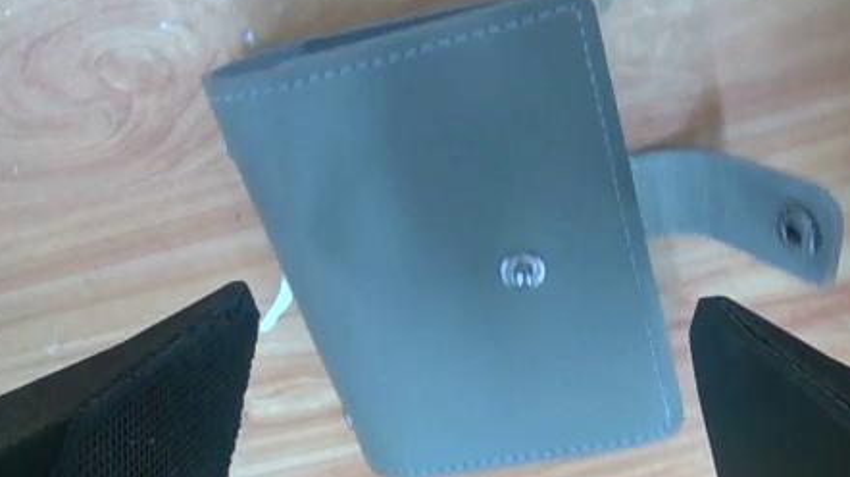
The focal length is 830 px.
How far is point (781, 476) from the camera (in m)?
0.109
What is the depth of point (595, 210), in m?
0.163
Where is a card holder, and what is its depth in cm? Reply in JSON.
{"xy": [447, 241], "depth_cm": 16.6}
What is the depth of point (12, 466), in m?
0.074
